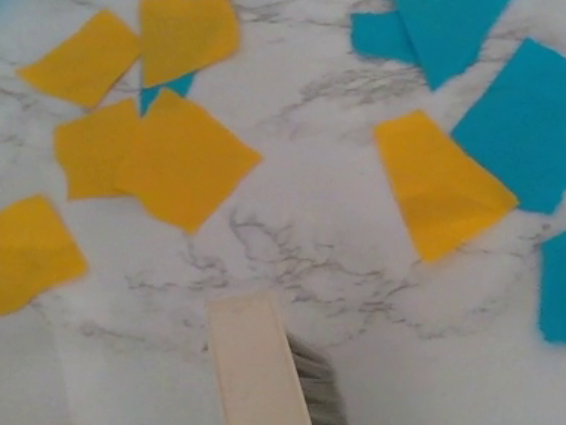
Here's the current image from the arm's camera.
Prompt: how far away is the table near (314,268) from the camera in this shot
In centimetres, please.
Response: 26.5 centimetres

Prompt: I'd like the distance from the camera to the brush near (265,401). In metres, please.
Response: 0.149 metres

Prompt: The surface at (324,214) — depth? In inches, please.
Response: 10.9 inches

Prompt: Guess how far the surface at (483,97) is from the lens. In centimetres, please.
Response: 29.8 centimetres

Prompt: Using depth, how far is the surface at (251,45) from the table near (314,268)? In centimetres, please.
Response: 13.6 centimetres

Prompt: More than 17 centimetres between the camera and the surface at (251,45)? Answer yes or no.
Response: yes

